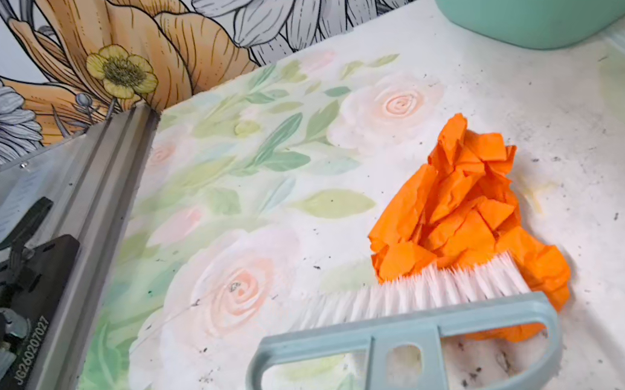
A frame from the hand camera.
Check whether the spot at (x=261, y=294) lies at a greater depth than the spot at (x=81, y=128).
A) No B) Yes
A) No
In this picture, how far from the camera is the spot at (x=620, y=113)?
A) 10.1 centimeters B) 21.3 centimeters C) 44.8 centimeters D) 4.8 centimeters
B) 21.3 centimeters
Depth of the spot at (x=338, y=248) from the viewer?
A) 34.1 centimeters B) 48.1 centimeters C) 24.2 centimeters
C) 24.2 centimeters
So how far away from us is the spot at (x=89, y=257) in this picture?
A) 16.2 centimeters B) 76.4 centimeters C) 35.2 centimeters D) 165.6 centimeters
C) 35.2 centimeters
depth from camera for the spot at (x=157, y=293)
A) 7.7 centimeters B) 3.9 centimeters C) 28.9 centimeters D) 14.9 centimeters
C) 28.9 centimeters
